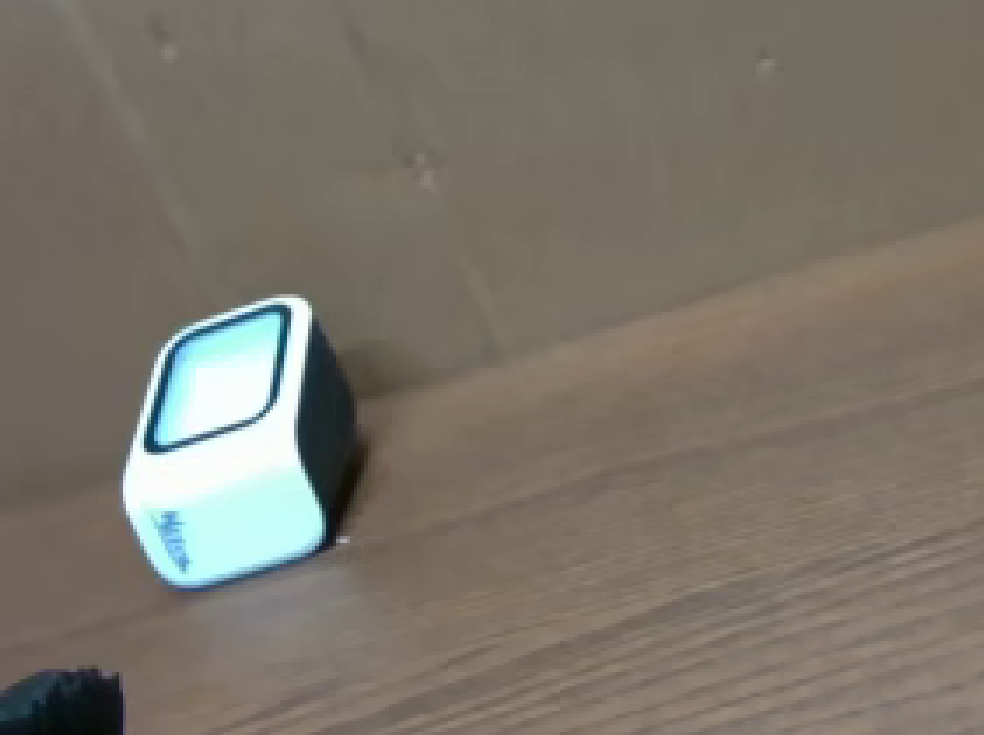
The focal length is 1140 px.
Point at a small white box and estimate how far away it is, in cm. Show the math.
Position in the image: (239, 446)
Endpoints: (123, 482), (353, 406)
Span in the image = √((353 − 123)² + (482 − 406)²) = 242 px
Real span ≈ 11.2 cm
Depth = focal length × real span / span in the image = 1140 × 11.2 / 242 = 52.8 cm
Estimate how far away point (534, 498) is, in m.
0.506
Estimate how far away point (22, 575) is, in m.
0.610
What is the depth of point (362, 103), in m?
0.598
